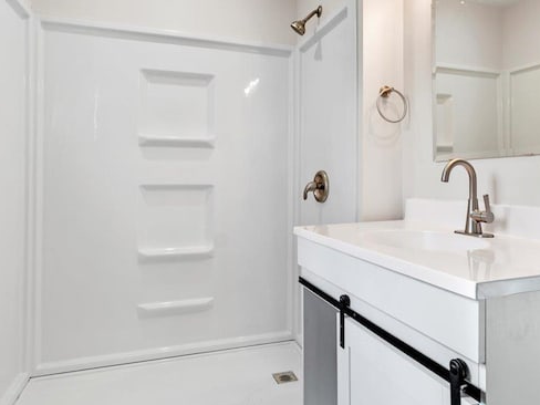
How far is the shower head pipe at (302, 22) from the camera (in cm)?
173.7
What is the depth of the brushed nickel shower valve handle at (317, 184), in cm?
174.3
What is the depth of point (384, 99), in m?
1.444
